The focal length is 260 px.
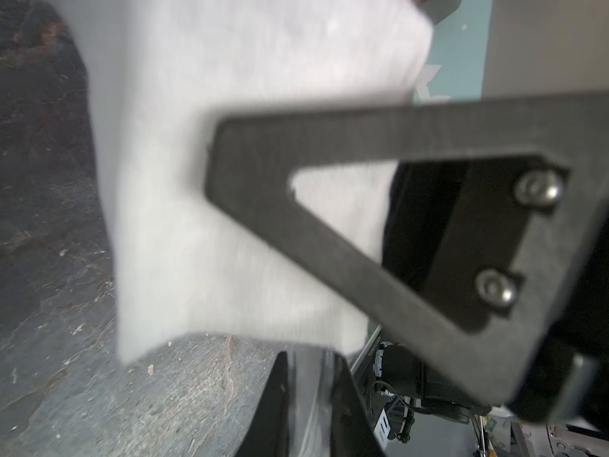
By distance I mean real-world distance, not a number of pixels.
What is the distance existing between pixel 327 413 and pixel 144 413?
0.576ft

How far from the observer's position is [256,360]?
257mm

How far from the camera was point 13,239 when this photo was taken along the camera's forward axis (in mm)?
155

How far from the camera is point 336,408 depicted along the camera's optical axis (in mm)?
69

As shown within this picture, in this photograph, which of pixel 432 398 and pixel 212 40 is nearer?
pixel 212 40

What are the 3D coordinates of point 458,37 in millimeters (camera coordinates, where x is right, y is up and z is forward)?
(290, 338, 470)

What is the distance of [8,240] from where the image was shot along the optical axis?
0.502 ft

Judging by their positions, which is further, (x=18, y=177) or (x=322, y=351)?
(x=18, y=177)

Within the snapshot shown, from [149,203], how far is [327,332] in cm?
4.8

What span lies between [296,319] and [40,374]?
0.187 meters

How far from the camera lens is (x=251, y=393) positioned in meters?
0.246

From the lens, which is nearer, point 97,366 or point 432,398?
point 97,366

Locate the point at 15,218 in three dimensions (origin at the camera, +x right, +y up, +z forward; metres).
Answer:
(-0.176, 0.006, 0.157)

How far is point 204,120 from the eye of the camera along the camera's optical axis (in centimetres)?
4.7

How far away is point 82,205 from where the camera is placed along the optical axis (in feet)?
0.593

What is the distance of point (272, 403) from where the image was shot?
71 millimetres

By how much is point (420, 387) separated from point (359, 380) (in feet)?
0.255

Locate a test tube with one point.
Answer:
[311,403]
